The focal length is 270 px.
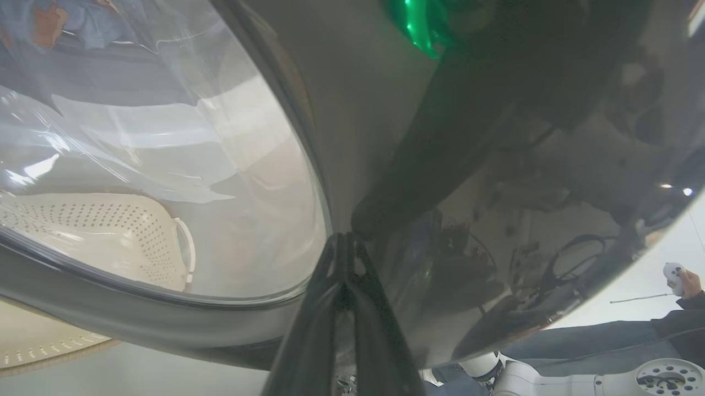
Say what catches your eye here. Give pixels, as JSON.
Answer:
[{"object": "controller", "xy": [677, 277]}]

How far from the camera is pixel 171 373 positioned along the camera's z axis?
45.9 centimetres

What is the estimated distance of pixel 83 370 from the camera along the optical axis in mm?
376

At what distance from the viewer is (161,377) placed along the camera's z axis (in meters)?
0.446
